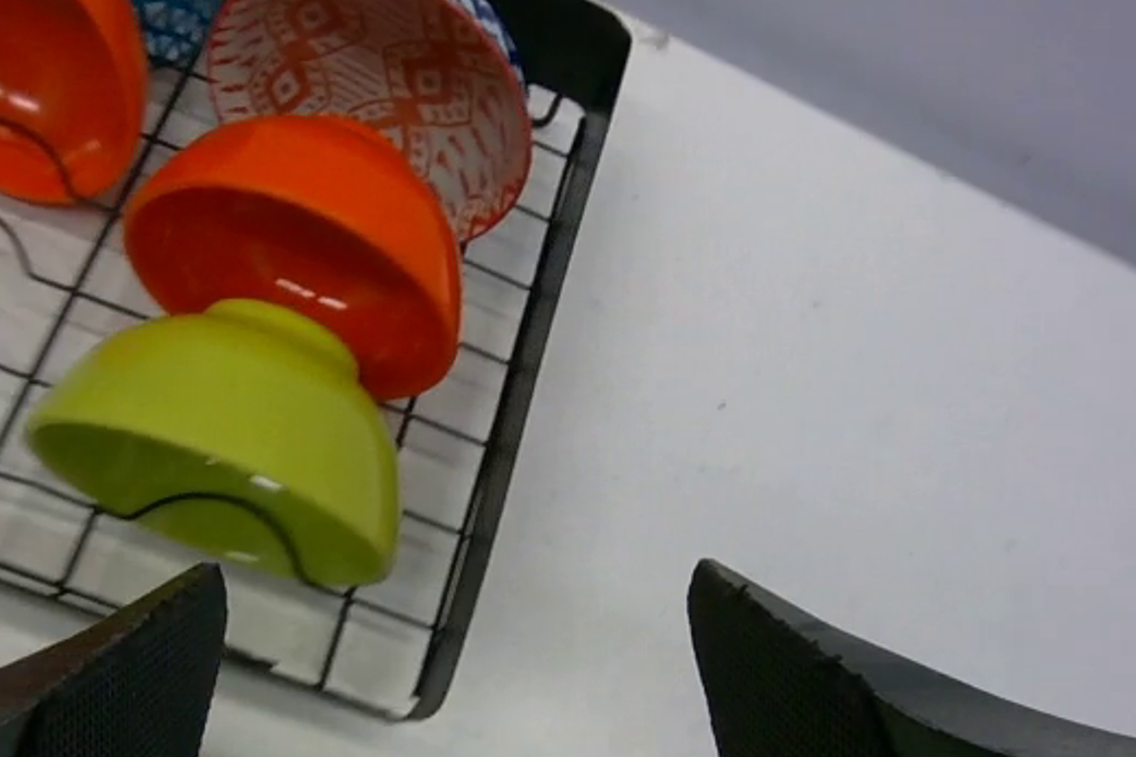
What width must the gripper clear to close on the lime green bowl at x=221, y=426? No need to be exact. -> approx. 9 centimeters
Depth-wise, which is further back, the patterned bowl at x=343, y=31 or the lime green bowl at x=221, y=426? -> the patterned bowl
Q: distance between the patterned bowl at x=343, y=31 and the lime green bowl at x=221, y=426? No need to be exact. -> approx. 18 centimeters
